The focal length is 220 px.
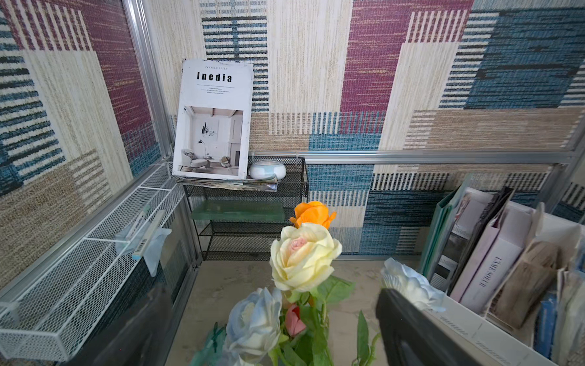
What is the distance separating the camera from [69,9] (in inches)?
13.00

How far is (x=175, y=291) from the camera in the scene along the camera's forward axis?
728mm

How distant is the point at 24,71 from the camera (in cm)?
27.2

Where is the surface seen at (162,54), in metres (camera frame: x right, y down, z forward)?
(-0.331, -0.306, 0.523)

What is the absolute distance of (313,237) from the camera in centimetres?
24.3

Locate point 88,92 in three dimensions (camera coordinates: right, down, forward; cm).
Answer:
(-38.0, -15.9, 37.5)

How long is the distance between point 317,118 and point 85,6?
541 mm

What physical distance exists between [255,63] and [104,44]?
0.320 m

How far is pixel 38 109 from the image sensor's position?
29.1 centimetres

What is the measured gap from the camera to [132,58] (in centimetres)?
48.6

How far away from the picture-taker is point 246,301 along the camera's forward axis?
274 mm

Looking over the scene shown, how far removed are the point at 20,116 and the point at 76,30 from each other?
18.0 centimetres

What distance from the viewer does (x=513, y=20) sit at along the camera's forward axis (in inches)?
22.17

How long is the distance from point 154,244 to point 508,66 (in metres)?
0.947

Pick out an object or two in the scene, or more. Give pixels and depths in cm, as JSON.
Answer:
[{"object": "white plastic file rack", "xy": [475, 337], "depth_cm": 61.3}]

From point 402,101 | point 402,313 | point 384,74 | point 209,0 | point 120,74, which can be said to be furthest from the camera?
point 402,101

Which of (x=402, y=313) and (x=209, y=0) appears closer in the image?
(x=402, y=313)

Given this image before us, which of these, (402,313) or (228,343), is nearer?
(402,313)
